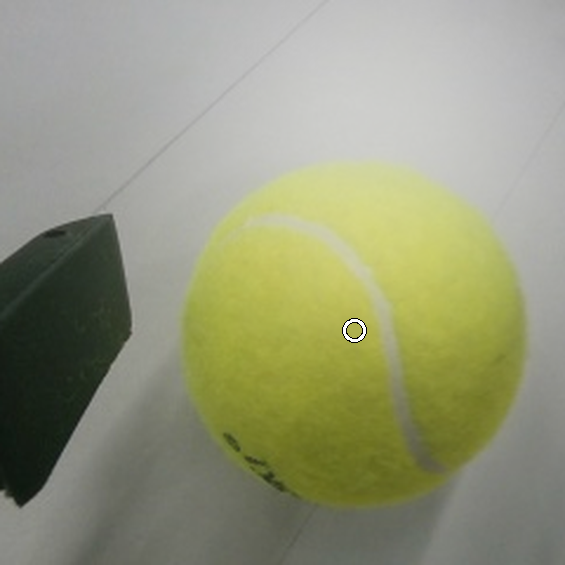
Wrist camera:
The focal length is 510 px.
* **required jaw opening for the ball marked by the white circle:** 2 in
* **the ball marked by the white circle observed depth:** 3 in
